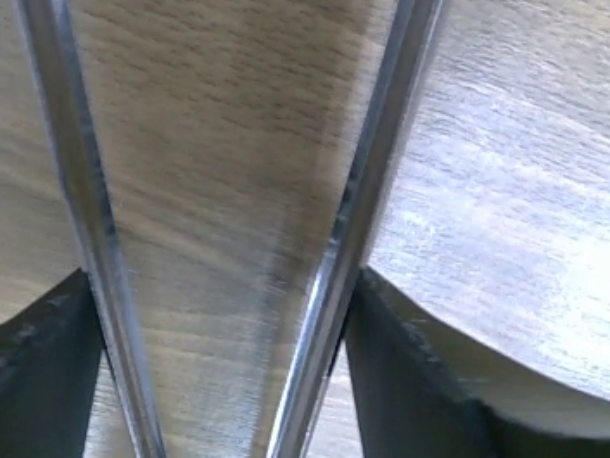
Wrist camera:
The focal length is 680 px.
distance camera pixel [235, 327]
15.9 centimeters.

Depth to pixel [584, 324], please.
16.7 centimeters.

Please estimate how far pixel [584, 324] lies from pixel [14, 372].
13.1 centimeters.

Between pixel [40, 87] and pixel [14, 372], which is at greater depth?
Pixel [40, 87].

